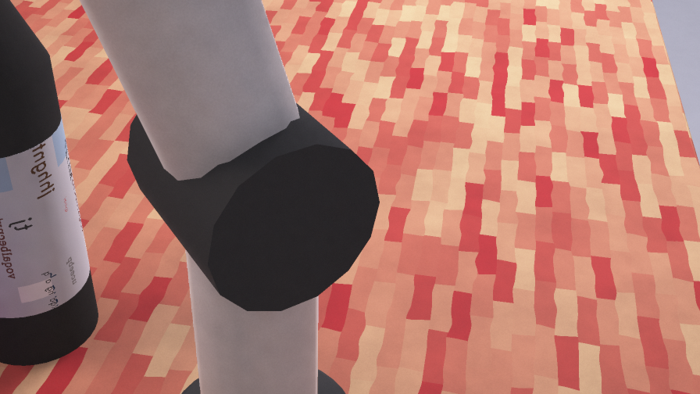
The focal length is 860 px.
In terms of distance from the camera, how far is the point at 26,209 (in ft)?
1.563

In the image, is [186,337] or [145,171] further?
[186,337]

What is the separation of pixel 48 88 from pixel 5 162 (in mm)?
46

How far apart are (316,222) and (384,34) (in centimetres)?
63.8

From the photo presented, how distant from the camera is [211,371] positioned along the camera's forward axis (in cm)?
40.8

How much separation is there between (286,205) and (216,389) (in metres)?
0.125

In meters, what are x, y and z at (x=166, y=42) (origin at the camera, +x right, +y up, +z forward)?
(-0.061, 0.051, 0.288)

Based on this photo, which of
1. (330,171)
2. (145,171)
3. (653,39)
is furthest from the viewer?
(653,39)

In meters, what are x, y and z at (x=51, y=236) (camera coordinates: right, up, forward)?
(-0.172, -0.023, 0.496)

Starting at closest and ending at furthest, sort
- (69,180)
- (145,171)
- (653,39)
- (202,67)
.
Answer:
1. (202,67)
2. (145,171)
3. (69,180)
4. (653,39)

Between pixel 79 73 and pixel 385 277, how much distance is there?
1.385 feet

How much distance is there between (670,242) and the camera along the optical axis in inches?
25.83

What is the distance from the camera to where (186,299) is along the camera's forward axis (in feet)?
1.935

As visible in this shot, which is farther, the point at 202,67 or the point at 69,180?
the point at 69,180

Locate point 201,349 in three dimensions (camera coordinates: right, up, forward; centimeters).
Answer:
(-6.9, -7.1, 40.5)

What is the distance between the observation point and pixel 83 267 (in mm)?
534

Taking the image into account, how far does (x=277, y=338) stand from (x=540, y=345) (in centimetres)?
23.5

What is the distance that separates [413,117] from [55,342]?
39.6 cm

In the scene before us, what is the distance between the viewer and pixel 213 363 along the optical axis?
1.321 feet

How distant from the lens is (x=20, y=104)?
0.446 meters

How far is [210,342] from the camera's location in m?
0.395

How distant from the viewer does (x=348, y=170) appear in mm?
341
